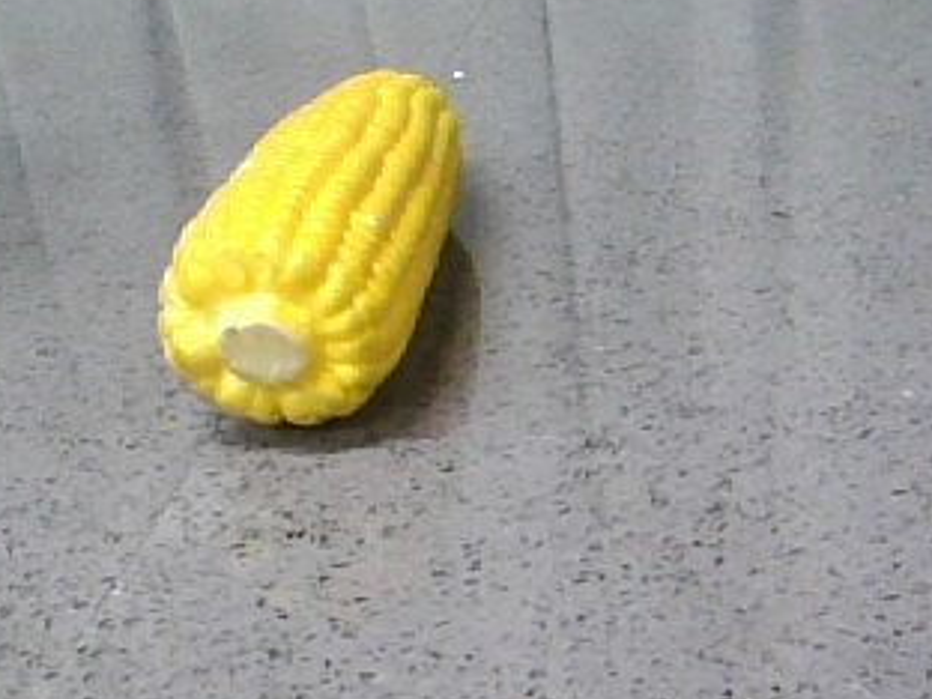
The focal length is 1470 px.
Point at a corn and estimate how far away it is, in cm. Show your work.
Location: (300, 273)
Endpoints: (206, 202), (429, 280)
Apparent size = √((429 - 206)² + (280 - 202)²) = 236 px
Physical size ≈ 5.0 cm
Depth = focal length · physical size / apparent size = 1470 · 5.0 / 236 = 31.1 cm
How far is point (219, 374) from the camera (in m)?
0.304
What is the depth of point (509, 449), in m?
0.308
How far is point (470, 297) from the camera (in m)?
0.378
